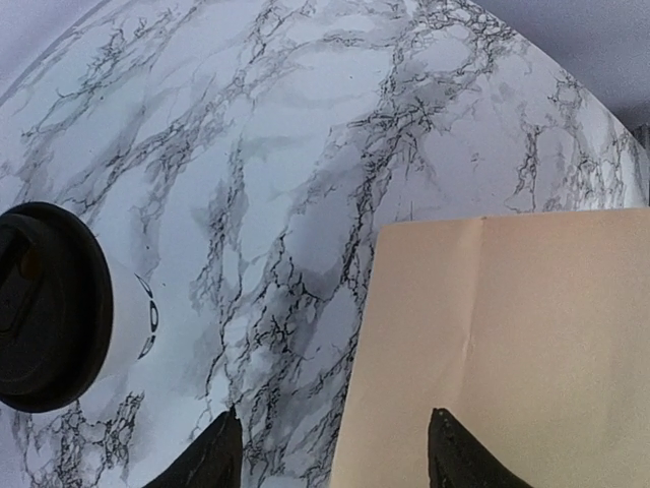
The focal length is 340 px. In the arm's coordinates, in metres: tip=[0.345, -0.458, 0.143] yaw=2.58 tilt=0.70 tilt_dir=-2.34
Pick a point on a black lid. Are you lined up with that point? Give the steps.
Black lid: pixel (55, 280)
Spot straight below the gripper: (301, 379)
Gap right in the image: about -0.100 m
Gap up in the image: about 0.043 m
Image right, in the arm's axes = (cos(yaw), sin(yaw)) = (cos(2.58), sin(2.58)) = (-0.846, 0.533)
Image up, in the arm's axes = (-sin(yaw), cos(yaw)) = (-0.533, -0.846)
Move = gap right * image right + gap up * image up = -0.100 * (-0.846, 0.533) + 0.043 * (-0.533, -0.846) = (0.062, -0.090) m
Goal = tip + move = (0.345, -0.458) + (0.062, -0.090) = (0.407, -0.548) m
Length of the move = sqrt(0.062^2 + (-0.090)^2) = 0.109 m
Lined up (within 0.02 m)? 0.109 >= 0.02, so no
